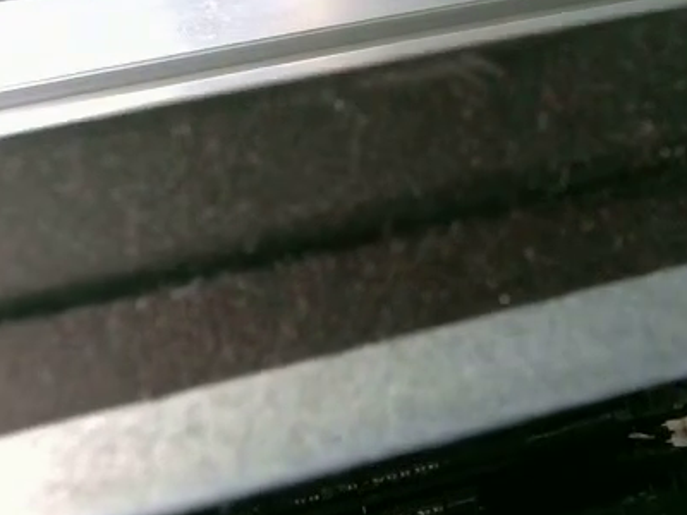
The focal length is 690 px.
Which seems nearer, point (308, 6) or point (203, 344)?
point (203, 344)

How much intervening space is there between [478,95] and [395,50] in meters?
0.20

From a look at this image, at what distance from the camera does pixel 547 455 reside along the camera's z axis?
0.17 metres

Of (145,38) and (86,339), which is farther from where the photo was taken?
(145,38)

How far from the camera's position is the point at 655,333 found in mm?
32

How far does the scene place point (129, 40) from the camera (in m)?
0.22

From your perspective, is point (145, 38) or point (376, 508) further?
point (145, 38)

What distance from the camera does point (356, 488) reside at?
17.2cm

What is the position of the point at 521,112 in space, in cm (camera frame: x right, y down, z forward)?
(0.9, -0.7, 3.2)

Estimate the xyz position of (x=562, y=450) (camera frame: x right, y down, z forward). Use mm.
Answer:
(55, 49, 171)

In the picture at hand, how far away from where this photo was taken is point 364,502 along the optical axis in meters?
0.17

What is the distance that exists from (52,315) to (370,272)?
1.4 cm

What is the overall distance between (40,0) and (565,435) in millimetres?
207

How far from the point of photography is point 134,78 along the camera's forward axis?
222mm

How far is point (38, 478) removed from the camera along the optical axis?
0.105 feet

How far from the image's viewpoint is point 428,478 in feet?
0.56

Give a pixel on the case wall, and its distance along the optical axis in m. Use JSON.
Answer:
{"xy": [390, 220], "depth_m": 0.033}
